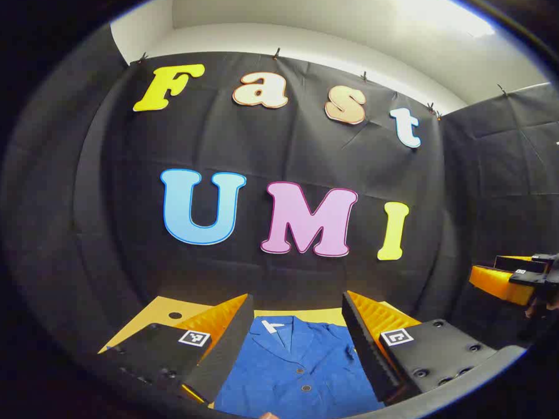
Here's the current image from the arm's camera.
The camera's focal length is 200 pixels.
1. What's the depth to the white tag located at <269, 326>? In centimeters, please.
64.7 centimeters
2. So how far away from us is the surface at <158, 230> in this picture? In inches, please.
27.7 inches
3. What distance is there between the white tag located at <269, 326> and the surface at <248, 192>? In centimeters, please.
59.0 centimeters
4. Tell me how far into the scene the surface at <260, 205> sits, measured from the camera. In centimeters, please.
73.5 centimeters
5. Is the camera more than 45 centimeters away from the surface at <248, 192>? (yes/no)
yes
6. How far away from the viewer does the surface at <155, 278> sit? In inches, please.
28.2 inches
